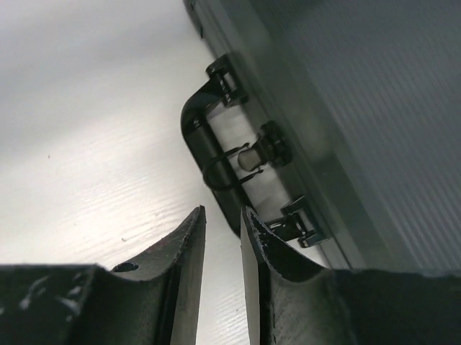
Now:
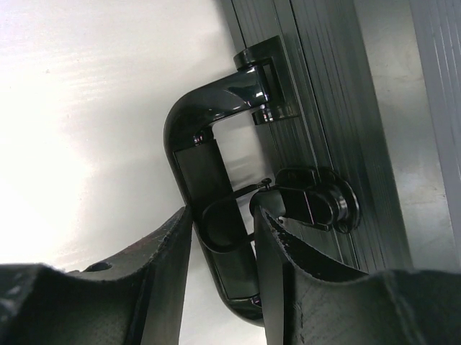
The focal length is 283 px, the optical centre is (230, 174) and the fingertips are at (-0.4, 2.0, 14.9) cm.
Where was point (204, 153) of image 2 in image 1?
[202, 133]
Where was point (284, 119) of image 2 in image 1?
[240, 99]
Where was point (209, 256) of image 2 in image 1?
[213, 193]
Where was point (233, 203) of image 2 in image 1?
[225, 159]
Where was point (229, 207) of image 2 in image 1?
[221, 162]
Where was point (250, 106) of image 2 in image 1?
[220, 97]
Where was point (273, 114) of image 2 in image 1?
[232, 98]
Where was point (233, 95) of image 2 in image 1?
[209, 93]
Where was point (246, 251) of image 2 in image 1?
[239, 190]
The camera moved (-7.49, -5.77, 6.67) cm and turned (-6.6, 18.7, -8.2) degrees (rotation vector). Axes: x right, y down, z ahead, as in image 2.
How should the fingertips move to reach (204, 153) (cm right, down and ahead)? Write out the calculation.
In image 1: (202, 133)
Lens distortion: small
Without the rotation = (202, 133) rotated by (6.6, -18.7, 8.2) degrees = (110, 82)
Shift in x = 110 − 204 = -94 px
Pixels from centre = 110 − 230 = -120 px
Depth = (focal length × move right − pixels from centre × move ahead) ÷ shift = (283 × (-7.49) − (-120) × 6.67) ÷ (-94) = (-2119.67 − (-800.4)) ÷ (-94) = -1319.27 ÷ (-94) = 14.0 cm
Right of the camera = (x − centre x) × depth ÷ focal length = (204 − 230) × 14.0 ÷ 283 = -1.3 cm
Down from the camera = (y − centre y) × depth ÷ focal length = (153 − 174) × 14.0 ÷ 283 = -1.0 cm
From the fingertips = (right, down, depth) − fingertips = (-1.3, -1.0, 14.0) − (-0.4, 2.0, 14.9) = (-0.9, -3.0, -0.9) cm
Would closing now pinch that exact spot? no
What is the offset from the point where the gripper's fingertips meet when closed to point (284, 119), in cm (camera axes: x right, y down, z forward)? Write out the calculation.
In image 1: (240, 99)
Lens distortion: small
Without the rotation = (240, 99) rotated by (6.6, -18.7, 8.2) degrees = (158, 55)
Shift in x = 158 − 284 = -126 px
Pixels from centre = 158 − 230 = -72 px
Depth = (focal length × move right − pixels from centre × move ahead) ÷ shift = (283 × (-7.49) − (-72) × 6.67) ÷ (-126) = (-2119.67 − (-480.24)) ÷ (-126) = -1639.43 ÷ (-126) = 13.0 cm
Right of the camera = (x − centre x) × depth ÷ focal length = (284 − 230) × 13.0 ÷ 283 = 2.5 cm
Down from the camera = (y − centre y) × depth ÷ focal length = (119 − 174) × 13.0 ÷ 283 = -2.5 cm
From the fingertips = (right, down, depth) − fingertips = (2.5, -2.5, 13.0) − (-0.4, 2.0, 14.9) = (2.9, -4.5, -1.9) cm
Would closing now pinch that exact spot? no
